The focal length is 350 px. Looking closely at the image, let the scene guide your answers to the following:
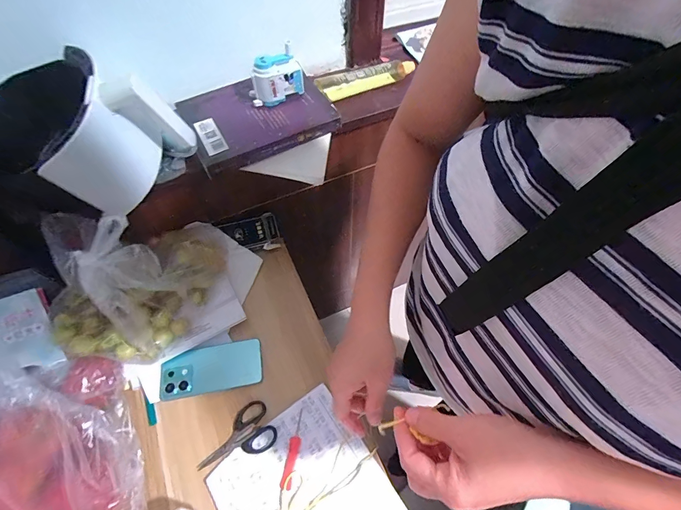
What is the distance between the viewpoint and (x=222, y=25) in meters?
0.476

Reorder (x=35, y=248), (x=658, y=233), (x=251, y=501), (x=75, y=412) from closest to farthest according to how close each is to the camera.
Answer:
(x=658, y=233) → (x=75, y=412) → (x=251, y=501) → (x=35, y=248)

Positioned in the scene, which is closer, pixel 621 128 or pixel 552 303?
pixel 621 128

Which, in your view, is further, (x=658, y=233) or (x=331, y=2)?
(x=331, y=2)

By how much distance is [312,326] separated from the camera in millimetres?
605

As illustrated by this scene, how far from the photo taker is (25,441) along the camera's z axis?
0.434 metres

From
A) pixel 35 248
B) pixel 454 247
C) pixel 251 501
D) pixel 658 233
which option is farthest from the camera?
pixel 35 248

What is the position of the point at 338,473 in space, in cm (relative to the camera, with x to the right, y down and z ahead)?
(-0.3, 31.0, 48.9)

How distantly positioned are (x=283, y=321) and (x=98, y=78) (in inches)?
17.18

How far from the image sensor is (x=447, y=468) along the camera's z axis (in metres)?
0.273

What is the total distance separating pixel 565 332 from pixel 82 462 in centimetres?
51.3

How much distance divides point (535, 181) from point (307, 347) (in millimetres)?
466

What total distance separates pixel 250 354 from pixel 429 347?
31.3 centimetres

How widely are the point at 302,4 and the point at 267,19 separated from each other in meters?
0.099

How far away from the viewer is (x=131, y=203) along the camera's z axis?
1.649ft

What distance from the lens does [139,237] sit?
0.620 metres

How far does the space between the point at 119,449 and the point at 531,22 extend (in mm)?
598

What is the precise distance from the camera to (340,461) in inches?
19.47

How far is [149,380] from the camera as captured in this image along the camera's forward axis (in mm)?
558

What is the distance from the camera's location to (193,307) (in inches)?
22.98

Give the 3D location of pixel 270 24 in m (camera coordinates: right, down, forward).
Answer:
(-0.115, -0.380, 0.568)

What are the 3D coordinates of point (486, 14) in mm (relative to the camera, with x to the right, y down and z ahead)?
(92, -151, 217)

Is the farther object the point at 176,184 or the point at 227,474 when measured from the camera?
the point at 176,184
